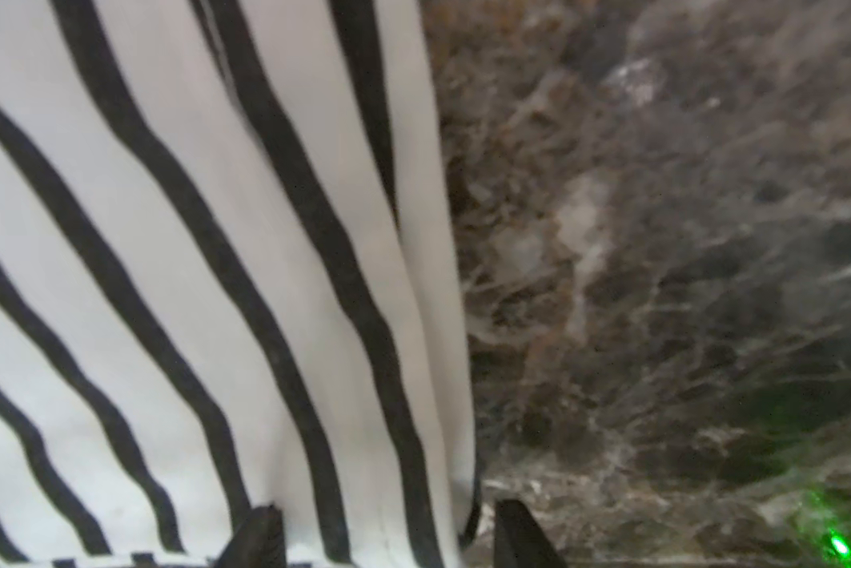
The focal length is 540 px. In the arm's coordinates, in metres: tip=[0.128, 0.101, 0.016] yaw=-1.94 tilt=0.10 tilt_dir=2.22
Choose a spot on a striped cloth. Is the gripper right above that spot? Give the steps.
Striped cloth: at (39, 280)
Where the gripper would land: (392, 495)
Offset right in the image ≈ -0.054 m
Offset up in the image ≈ 0.043 m
Image right, in the arm's axes = (cos(yaw), sin(yaw)) = (cos(-1.94), sin(-1.94)) = (-0.361, -0.933)
Image up, in the arm's axes = (-sin(yaw), cos(yaw)) = (0.933, -0.361)
Move = offset right × image right + offset up × image up = -0.054 × (-0.361, -0.933) + 0.043 × (0.933, -0.361) = (0.060, 0.035) m
New position = tip + move = (0.128, 0.101) + (0.060, 0.035) = (0.188, 0.136) m
Distance to move = √(0.060² + 0.035²) = 0.069 m
Lined up (within 0.02 m)? 0.069 ≥ 0.02, so no
